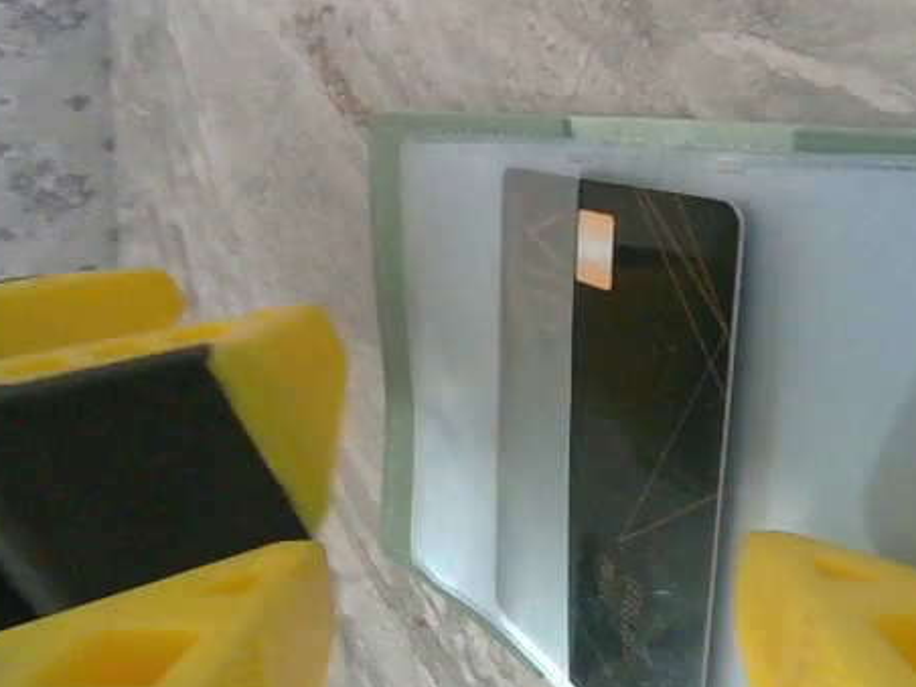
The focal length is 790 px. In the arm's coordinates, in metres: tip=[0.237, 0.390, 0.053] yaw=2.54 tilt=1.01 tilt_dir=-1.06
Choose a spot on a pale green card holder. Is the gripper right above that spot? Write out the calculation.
Pale green card holder: at (392, 294)
Spot straight below the gripper: (716, 515)
Offset right in the image: about -0.102 m
Offset up in the image: about 0.026 m
Image right, in the arm's axes = (cos(yaw), sin(yaw)) = (cos(2.54), sin(2.54)) = (-0.824, 0.566)
Image up, in the arm's axes = (-sin(yaw), cos(yaw)) = (-0.566, -0.824)
Move = offset right * image right + offset up * image up = -0.102 * (-0.824, 0.566) + 0.026 * (-0.566, -0.824) = (0.069, -0.079) m
Target = tip + move = (0.237, 0.390) + (0.069, -0.079) = (0.306, 0.311) m
Distance to move = sqrt(0.069^2 + (-0.079)^2) = 0.105 m
Lined up (within 0.02 m)? 0.105 >= 0.02, so no
